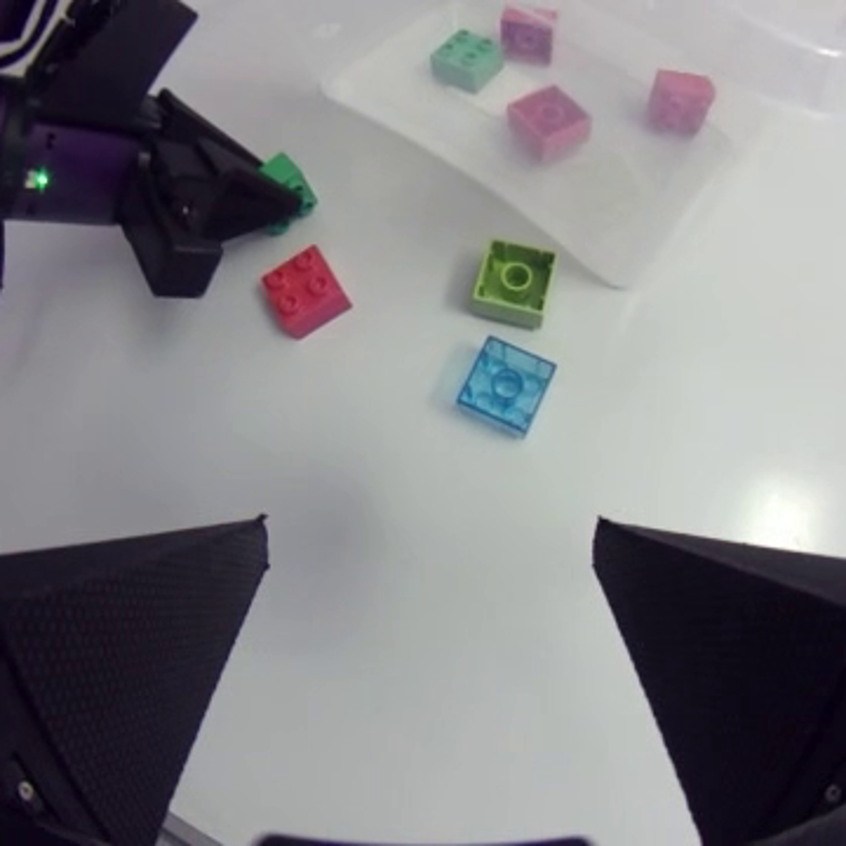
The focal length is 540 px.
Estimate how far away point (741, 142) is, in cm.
25.6
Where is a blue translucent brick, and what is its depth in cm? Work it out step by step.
Pixel: (508, 384)
Opposite edges: (473, 368), (542, 403)
Size in the image = √((542 − 473)² + (403 − 368)²) = 77 px
Real size ≈ 3.2 cm
Distance = focal length × real size / size in the image = 540 × 3.2 / 77 = 22.4 cm
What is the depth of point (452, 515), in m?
0.229
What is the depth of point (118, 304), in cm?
27.8
